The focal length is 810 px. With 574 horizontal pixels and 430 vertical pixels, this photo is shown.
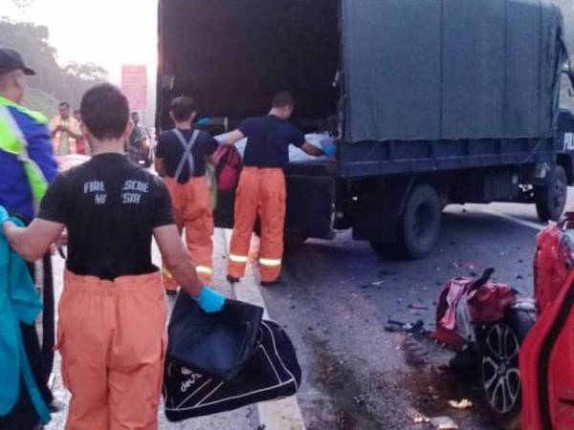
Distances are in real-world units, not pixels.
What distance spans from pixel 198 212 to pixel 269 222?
2.83 feet

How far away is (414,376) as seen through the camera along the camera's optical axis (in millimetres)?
5398

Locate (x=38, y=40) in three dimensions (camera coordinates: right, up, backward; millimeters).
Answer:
(-13915, 9786, -45656)

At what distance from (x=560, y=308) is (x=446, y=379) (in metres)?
2.04

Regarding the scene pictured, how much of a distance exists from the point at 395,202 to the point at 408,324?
7.98ft

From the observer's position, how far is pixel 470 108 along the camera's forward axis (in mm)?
9406

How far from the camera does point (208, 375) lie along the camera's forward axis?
3.34 meters

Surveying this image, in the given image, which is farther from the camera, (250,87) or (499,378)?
(250,87)

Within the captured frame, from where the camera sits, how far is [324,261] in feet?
30.8

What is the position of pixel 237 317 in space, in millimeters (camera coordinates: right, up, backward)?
(-210, -438, -3469)

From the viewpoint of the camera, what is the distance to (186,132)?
7.31 meters

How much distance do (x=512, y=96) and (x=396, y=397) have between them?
6232 millimetres

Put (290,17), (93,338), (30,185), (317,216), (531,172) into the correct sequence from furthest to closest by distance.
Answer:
(531,172) > (290,17) > (317,216) > (30,185) > (93,338)

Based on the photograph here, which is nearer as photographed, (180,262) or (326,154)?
(180,262)

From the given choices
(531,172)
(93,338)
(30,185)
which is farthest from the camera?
(531,172)

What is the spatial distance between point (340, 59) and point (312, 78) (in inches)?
110

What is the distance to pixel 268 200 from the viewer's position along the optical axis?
25.7 ft

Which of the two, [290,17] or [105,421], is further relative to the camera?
[290,17]

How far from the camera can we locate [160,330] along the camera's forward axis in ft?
10.2

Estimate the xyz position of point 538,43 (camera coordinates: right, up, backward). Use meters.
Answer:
(3.30, 2.25, -10.70)

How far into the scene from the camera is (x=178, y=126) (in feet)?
24.2

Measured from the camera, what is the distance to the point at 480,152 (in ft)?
32.4

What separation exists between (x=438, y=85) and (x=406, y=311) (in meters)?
2.90
